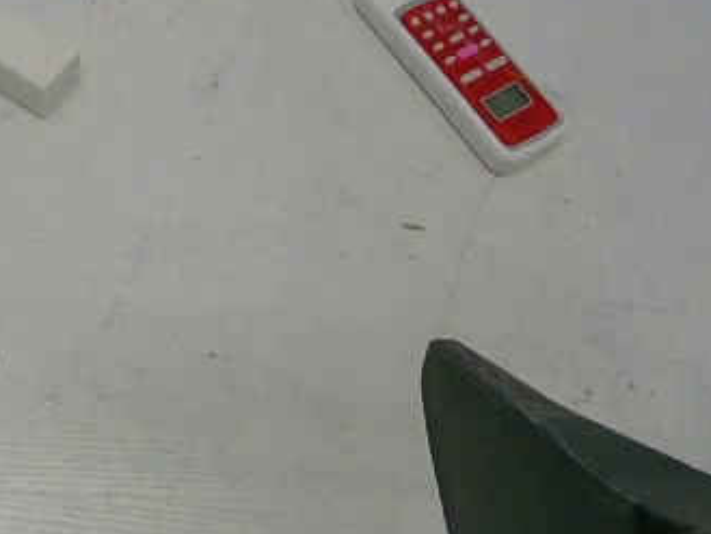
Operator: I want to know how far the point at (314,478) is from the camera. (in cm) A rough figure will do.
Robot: about 36 cm
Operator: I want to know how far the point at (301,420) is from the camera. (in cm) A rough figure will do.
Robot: about 37 cm
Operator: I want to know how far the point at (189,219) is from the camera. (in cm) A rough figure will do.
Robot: about 39 cm
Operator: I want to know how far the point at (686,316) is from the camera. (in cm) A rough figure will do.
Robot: about 46 cm
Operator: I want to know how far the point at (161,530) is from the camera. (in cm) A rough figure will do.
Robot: about 33 cm
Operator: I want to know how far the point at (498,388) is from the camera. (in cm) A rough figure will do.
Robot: about 12 cm
